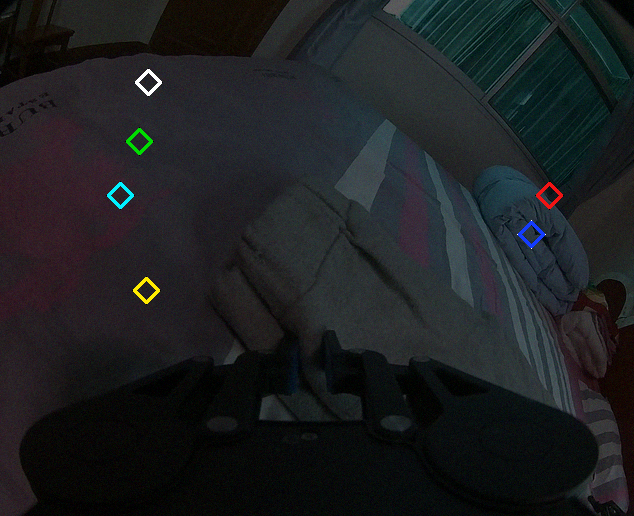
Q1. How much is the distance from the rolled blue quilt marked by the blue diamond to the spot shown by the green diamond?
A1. ~103.0 cm

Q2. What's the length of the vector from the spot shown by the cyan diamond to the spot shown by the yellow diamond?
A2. ~6.9 cm

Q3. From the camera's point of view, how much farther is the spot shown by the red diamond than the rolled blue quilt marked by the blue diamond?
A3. ~64.6 cm

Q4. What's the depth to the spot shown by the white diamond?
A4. ~23.5 cm

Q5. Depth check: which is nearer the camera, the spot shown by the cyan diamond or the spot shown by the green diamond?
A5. the spot shown by the cyan diamond

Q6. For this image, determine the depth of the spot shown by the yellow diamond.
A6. ~13.0 cm

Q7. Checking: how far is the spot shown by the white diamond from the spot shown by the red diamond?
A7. ~210.1 cm

